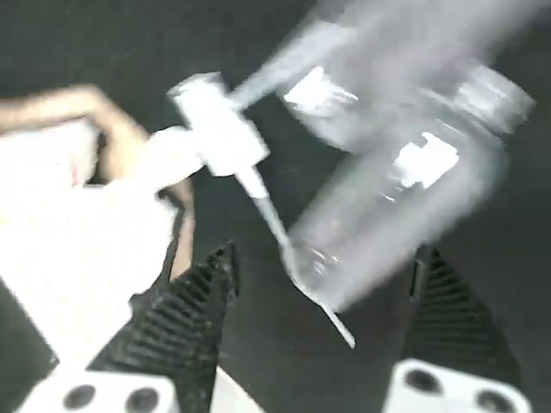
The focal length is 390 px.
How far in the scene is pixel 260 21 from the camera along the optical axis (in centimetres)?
16.0

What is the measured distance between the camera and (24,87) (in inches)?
7.60

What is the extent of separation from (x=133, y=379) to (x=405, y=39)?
12.7 centimetres

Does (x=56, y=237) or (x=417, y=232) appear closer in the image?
(x=417, y=232)

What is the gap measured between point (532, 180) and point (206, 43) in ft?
0.50

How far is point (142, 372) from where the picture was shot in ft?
0.27

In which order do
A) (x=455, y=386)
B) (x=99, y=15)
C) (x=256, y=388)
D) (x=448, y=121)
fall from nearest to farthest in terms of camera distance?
(x=455, y=386) < (x=448, y=121) < (x=99, y=15) < (x=256, y=388)

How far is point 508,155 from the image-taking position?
168 mm

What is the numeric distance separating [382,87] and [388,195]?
4.1cm

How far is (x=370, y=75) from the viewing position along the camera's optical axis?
0.14m

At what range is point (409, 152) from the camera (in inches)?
5.71

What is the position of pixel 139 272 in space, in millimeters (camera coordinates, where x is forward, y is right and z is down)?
(223, -75, 40)

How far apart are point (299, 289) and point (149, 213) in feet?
0.31

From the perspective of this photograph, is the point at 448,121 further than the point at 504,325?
No

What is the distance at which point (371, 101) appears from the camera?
0.466 feet

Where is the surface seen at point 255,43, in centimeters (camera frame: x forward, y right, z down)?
(16.5, -0.6, -6.7)

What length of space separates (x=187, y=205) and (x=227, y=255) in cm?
8.9

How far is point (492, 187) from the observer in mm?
175

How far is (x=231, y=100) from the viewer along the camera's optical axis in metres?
0.17

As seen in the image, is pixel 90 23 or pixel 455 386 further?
pixel 90 23

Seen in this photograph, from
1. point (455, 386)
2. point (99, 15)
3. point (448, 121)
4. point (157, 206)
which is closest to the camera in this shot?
point (455, 386)

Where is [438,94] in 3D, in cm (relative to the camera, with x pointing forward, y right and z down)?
(13.8, 5.9, -3.8)

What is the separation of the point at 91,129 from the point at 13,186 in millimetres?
55
